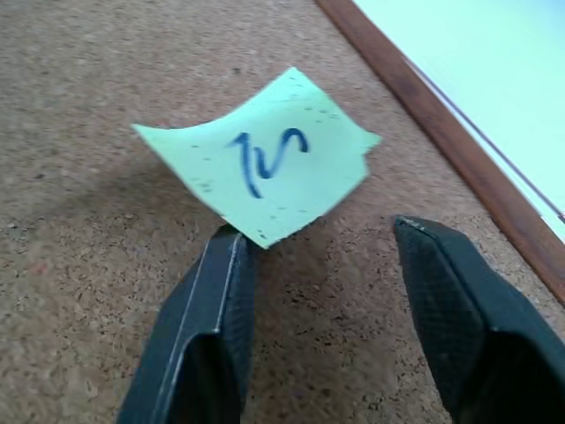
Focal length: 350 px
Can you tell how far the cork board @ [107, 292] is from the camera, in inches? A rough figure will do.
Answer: 3 in
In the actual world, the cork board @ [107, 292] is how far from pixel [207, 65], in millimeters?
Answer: 91 mm
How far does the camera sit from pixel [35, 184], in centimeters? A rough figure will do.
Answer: 10 cm
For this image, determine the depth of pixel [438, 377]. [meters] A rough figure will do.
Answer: 0.08 m
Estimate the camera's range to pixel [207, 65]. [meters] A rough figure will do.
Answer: 0.13 m
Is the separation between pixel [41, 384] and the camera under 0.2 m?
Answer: Yes
